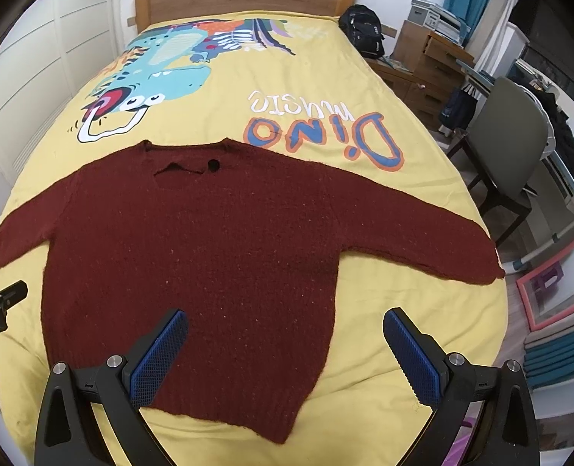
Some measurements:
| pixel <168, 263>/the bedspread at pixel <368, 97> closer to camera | pixel <168, 263> |
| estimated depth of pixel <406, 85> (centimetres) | 132 |
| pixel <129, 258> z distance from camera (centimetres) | 29 |
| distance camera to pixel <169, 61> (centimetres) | 70 |
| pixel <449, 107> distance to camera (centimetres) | 122 |
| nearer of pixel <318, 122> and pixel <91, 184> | pixel <91, 184> |
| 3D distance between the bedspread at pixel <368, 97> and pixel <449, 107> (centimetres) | 118 |
